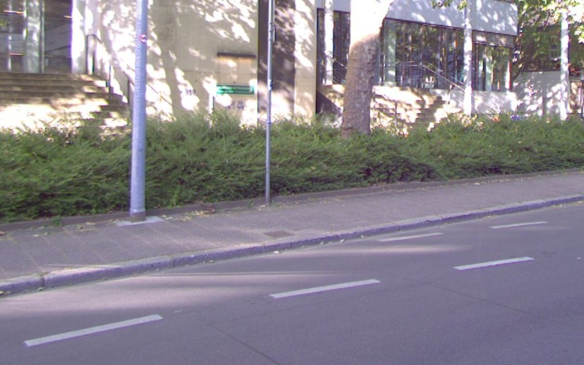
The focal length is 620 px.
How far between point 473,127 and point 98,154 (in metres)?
8.47

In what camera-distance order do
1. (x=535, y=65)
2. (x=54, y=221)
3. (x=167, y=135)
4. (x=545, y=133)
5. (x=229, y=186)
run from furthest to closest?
(x=535, y=65), (x=545, y=133), (x=167, y=135), (x=229, y=186), (x=54, y=221)

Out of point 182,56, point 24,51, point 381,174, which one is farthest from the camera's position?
point 24,51

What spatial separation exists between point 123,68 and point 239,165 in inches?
334

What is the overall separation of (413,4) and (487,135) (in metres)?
15.7

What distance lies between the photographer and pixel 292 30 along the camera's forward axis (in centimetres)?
1907

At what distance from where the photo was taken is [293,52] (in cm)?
1913

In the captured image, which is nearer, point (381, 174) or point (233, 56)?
point (381, 174)

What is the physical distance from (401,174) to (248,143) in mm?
3116

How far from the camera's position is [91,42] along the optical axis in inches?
678

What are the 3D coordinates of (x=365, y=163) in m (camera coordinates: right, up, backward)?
(1.27, 0.33, -10.71)

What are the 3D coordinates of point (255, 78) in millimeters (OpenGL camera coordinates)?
(-1063, 2979, -18474)

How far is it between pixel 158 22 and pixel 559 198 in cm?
1114

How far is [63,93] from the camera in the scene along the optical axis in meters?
15.4

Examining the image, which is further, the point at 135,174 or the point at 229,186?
the point at 229,186

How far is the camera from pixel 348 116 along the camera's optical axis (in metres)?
11.4

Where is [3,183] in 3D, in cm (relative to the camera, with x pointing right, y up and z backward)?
(-343, 2, -789)

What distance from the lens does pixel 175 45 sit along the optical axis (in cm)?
1695

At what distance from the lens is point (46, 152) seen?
8.76m

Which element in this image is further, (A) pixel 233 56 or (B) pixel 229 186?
(A) pixel 233 56

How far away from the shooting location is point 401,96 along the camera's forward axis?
22.0 metres

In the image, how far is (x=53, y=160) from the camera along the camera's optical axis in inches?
337

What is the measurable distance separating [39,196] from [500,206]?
21.7ft
